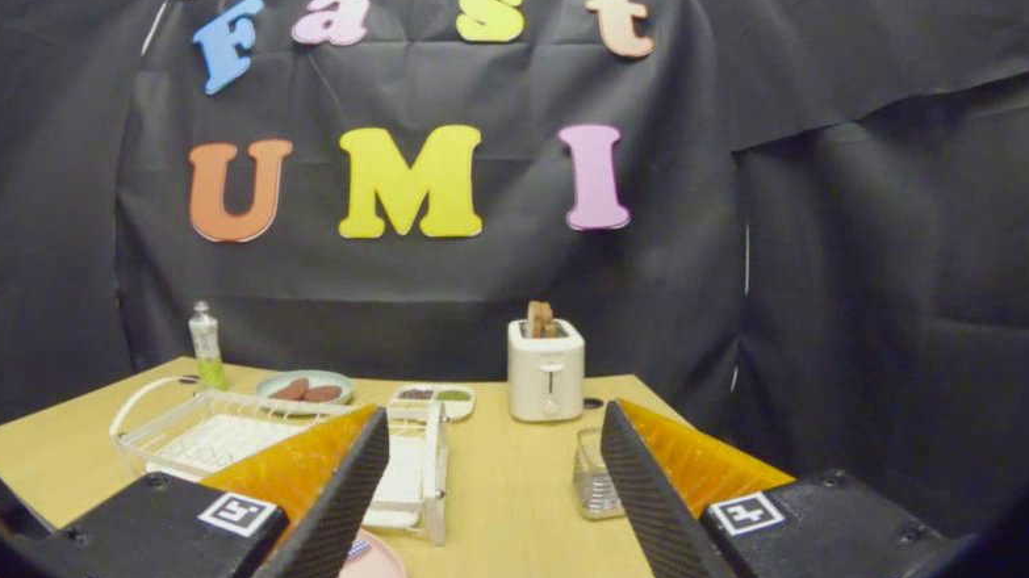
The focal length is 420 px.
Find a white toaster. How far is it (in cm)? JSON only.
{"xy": [547, 369], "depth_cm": 64.8}
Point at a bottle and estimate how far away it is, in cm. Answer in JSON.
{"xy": [208, 344], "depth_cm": 66.4}
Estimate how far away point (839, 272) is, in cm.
67.1
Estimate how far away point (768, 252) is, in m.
0.916
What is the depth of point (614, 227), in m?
1.016
